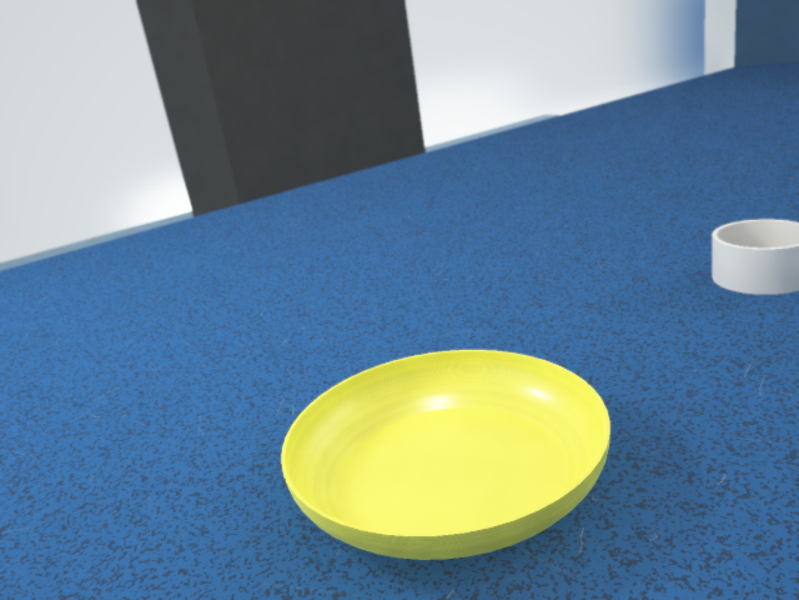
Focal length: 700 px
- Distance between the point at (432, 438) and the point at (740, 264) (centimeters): 23.7
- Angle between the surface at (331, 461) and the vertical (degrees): 60
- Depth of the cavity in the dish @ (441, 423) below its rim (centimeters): 2.3
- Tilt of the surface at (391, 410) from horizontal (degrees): 33
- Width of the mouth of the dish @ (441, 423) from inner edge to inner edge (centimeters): 13.7
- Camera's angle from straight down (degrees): 68
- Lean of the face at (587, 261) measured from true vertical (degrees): 90
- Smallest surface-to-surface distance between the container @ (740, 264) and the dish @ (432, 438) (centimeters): 17.7
